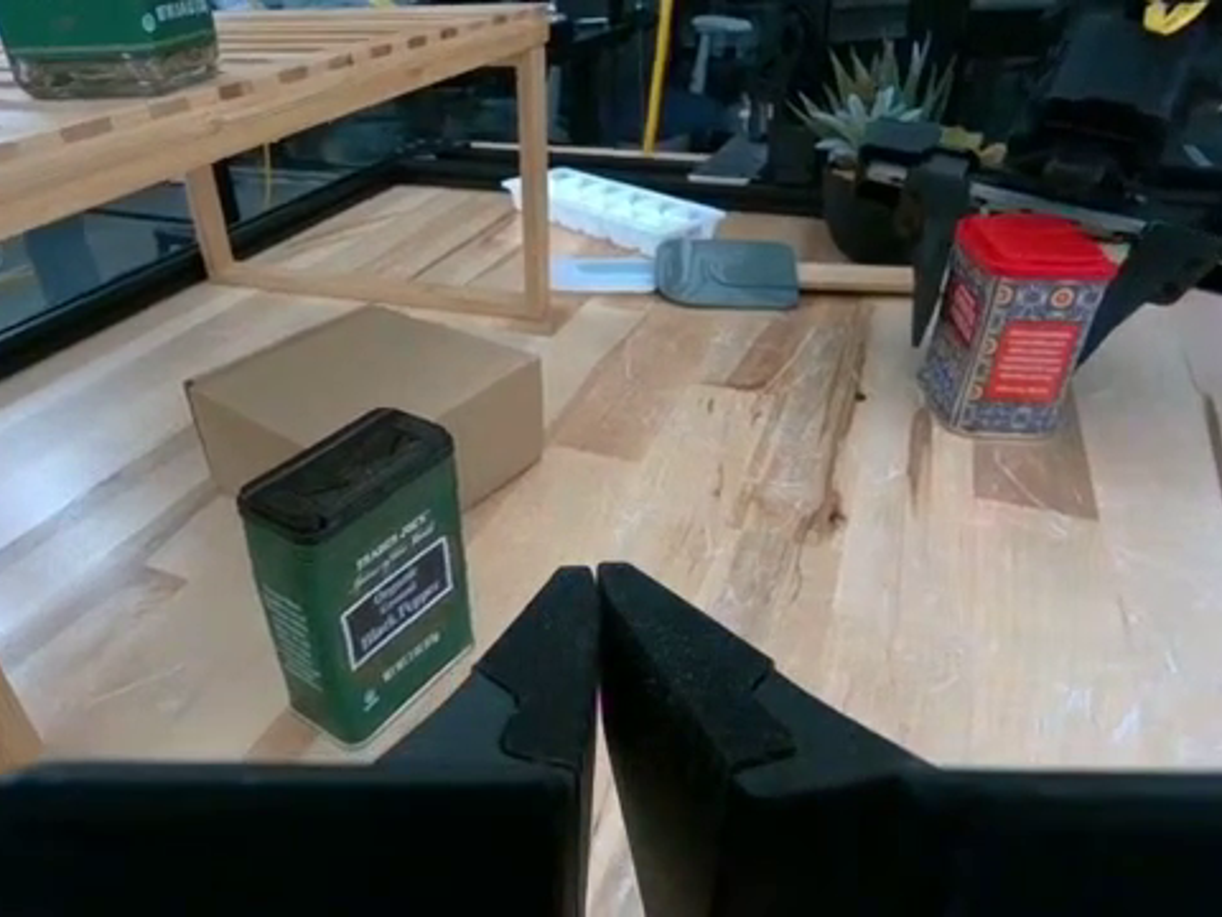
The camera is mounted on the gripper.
1. i need the depth for the dark green tin
22.9 cm.
2. How long is the dark green tin at its longest point?
9.4 cm.
3. Hey, how wide's the dark green tin?
6.5 cm.
